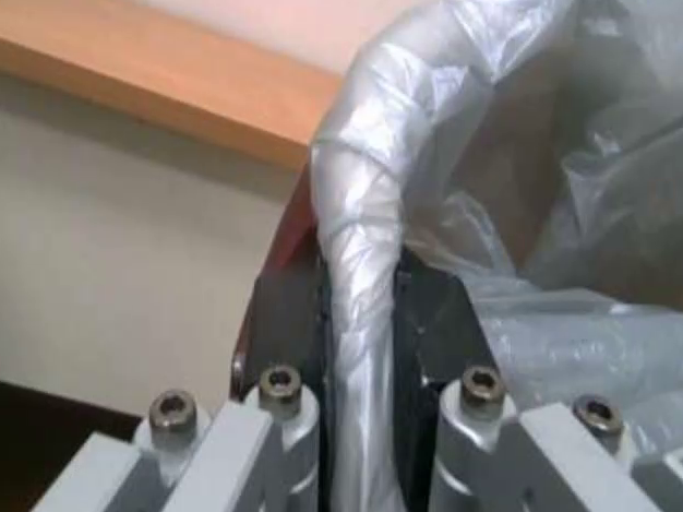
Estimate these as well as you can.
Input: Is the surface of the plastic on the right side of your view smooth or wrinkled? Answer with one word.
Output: Wrinkled
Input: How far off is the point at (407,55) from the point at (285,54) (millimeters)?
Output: approximately 502 mm
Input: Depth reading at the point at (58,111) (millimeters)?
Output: approximately 272 mm
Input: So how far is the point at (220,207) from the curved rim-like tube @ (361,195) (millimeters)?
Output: approximately 205 mm
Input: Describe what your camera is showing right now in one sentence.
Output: My gripper's dark jaws are on either side of a curved tube-like shape wrapped in shiny, translucent plastic, with more loose plastic to the right and a pale surface with a light wooden strip to the left.
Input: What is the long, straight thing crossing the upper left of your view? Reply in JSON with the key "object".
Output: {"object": "light brown wooden strip or board"}
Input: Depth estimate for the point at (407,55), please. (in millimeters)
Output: approximately 118 mm
